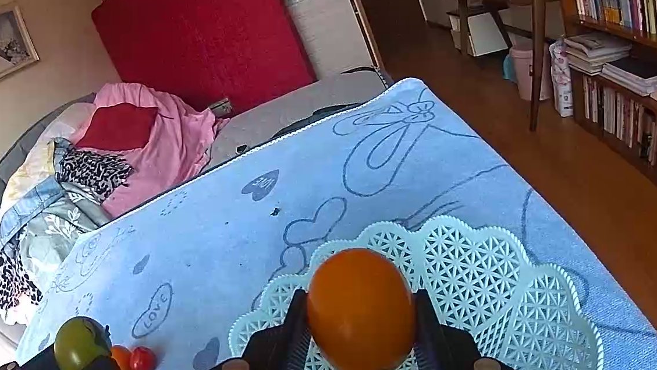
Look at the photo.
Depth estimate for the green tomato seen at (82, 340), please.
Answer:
Approx. 12.5 centimetres.
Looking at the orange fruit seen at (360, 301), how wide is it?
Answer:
Approx. 3.4 centimetres.
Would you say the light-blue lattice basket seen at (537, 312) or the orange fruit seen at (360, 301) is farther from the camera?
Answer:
The light-blue lattice basket.
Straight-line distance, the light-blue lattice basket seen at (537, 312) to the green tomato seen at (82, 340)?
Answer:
Approx. 22.6 centimetres.
